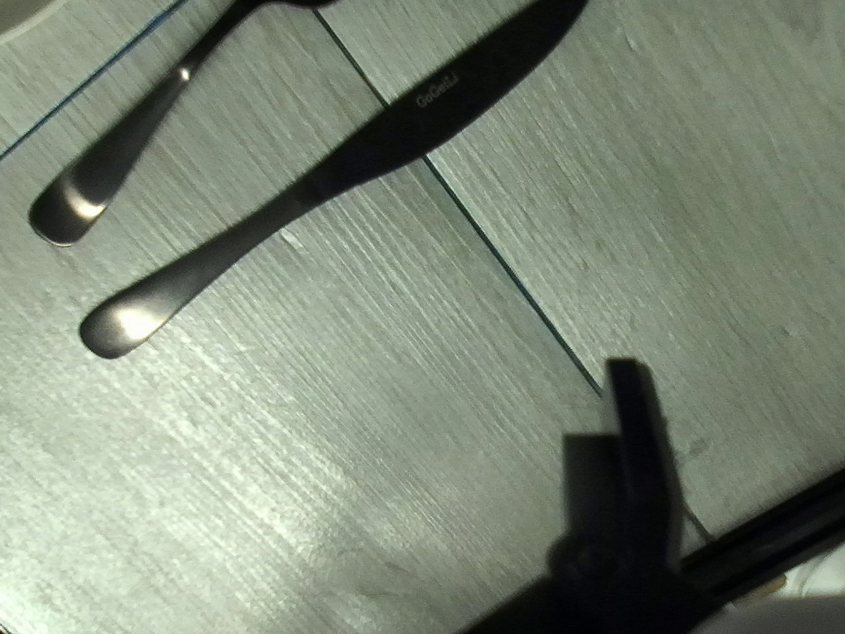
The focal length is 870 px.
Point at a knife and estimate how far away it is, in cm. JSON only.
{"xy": [423, 119], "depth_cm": 32.3}
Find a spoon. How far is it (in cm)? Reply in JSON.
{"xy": [92, 177], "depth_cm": 32.9}
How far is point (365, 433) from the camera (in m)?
0.380
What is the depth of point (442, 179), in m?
0.332
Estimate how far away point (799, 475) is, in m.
0.393
